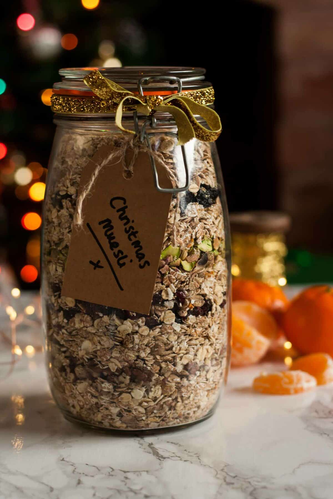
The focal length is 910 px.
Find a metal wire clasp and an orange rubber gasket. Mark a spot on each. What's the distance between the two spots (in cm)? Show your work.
Metal wire clasp: at (153, 124), depth ≈ 54.4 cm
Orange rubber gasket: at (91, 93), depth ≈ 55.7 cm
Offset in the image plane ≈ 4.3 cm
Depth offset = 55.7 - 54.4 = 1.3 cm
Total distance = sqrt(offset in the image plane^2 + depth offset^2) = sqrt(4.3^2 + 1.3^2) = 4.5 cm
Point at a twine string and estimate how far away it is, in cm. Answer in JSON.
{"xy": [126, 173], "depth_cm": 55.1}
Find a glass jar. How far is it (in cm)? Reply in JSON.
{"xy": [184, 290], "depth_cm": 55.8}
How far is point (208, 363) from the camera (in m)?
0.58
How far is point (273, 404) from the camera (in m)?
0.64
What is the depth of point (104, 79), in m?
0.54
